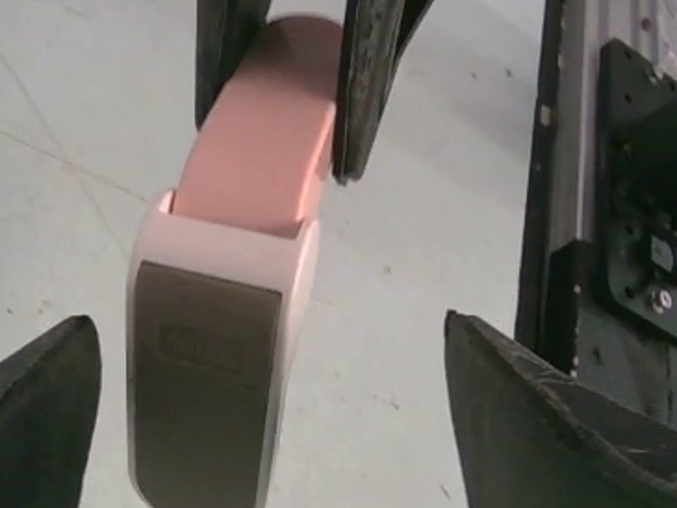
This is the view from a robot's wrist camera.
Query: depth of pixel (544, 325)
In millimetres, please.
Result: around 392 millimeters
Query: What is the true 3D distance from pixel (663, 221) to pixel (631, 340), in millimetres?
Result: around 79 millimeters
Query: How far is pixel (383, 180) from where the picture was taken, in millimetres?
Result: around 365 millimeters
